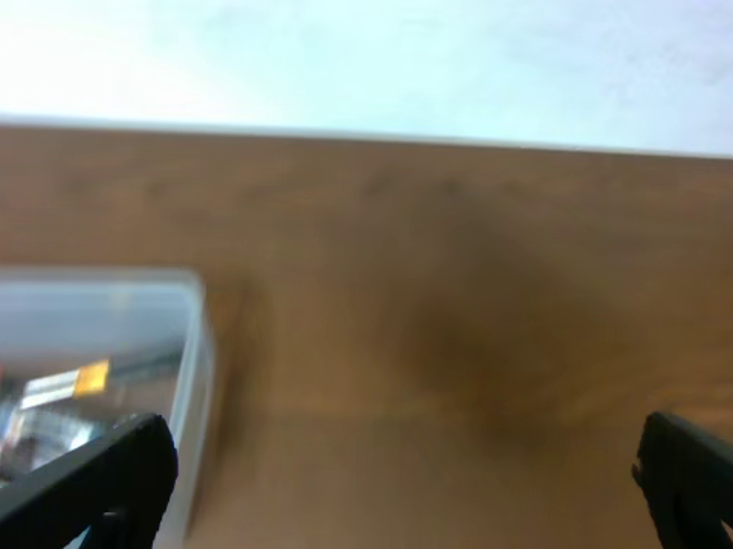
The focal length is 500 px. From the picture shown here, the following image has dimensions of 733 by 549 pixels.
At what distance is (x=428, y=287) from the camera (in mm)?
496

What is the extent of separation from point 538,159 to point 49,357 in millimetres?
555

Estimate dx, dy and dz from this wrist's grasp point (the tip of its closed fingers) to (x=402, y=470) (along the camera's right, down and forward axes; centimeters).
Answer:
(2.4, 12.4, 30.4)

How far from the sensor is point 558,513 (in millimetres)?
380

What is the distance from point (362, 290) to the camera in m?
0.493

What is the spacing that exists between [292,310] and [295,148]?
0.222m

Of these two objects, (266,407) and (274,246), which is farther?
(274,246)

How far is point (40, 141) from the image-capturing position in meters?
0.604

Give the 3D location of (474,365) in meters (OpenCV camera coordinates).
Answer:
(0.099, 0.083, 0.450)

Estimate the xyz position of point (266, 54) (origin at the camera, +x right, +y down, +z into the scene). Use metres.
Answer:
(-0.101, -0.224, 0.507)

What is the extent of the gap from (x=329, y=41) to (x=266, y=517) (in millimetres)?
432

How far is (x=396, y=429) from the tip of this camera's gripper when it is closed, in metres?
0.338

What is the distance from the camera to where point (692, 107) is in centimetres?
54.4

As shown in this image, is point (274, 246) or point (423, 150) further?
point (423, 150)

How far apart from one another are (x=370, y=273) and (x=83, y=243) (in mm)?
296

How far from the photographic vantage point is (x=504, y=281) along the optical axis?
50.0cm

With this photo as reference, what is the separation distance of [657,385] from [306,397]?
0.319m

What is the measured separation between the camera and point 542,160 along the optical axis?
0.597m

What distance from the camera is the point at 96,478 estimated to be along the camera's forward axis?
0.247 feet

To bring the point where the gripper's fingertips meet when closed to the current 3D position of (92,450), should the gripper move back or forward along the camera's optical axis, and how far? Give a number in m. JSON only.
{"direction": "back", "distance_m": 0.017}

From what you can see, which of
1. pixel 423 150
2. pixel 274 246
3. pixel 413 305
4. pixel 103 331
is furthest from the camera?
pixel 423 150

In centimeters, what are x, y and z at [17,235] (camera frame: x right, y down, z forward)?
(-35.8, -4.0, 52.8)

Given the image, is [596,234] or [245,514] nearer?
[245,514]

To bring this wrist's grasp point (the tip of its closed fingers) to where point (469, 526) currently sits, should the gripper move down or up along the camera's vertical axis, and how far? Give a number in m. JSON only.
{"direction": "down", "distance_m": 0.160}

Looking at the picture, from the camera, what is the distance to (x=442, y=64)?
1.655ft

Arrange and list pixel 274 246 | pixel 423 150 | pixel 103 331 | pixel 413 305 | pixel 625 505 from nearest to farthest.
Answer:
1. pixel 625 505
2. pixel 103 331
3. pixel 413 305
4. pixel 274 246
5. pixel 423 150

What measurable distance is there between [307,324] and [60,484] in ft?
1.328
